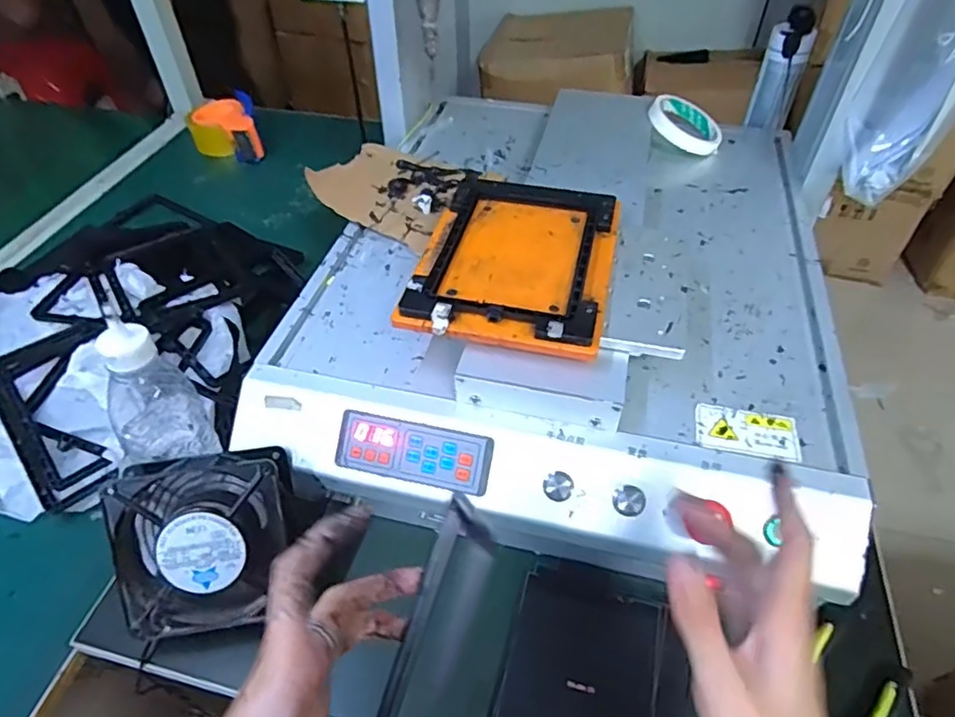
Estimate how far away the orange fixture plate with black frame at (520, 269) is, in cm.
49.3
